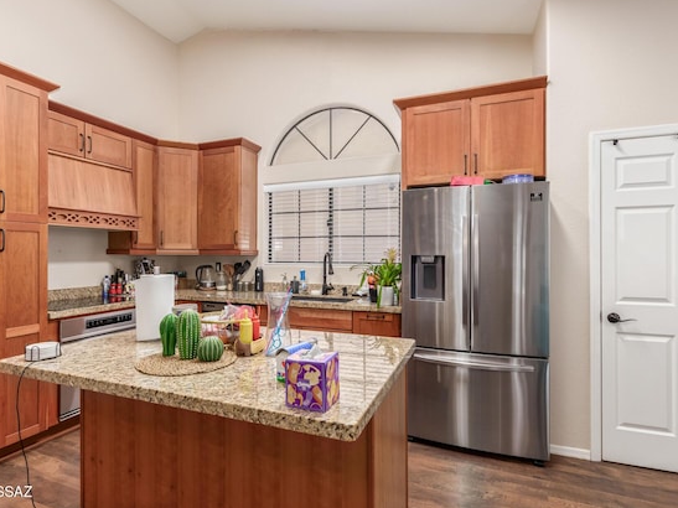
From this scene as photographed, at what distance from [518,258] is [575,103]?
1.13 metres

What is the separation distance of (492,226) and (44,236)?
3.08 meters

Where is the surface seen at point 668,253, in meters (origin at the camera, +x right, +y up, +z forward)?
(2.03, 0.01, 2.48)

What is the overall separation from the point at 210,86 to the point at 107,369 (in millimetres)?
4013

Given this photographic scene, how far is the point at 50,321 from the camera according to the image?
8.78 ft

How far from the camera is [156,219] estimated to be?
3806mm

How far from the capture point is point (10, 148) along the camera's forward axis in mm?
2420

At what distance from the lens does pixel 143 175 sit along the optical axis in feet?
12.1

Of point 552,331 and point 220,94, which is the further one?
point 220,94

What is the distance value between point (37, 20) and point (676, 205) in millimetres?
4904

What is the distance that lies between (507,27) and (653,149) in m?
1.55

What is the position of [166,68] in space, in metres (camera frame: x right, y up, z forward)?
(-2.03, 2.18, 4.45)

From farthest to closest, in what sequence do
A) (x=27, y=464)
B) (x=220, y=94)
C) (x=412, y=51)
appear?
(x=220, y=94), (x=412, y=51), (x=27, y=464)

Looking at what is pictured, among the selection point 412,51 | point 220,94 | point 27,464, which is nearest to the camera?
point 27,464

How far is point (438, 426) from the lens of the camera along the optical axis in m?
2.73

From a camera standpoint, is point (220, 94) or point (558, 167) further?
point (220, 94)

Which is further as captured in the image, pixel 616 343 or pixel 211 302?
pixel 211 302

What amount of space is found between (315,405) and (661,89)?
9.58ft

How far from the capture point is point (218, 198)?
4.01m

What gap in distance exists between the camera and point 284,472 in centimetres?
131

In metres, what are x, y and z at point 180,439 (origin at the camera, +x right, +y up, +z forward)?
(-0.60, -0.70, 1.45)

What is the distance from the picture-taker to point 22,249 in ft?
8.18

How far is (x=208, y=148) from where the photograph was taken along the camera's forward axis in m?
4.04
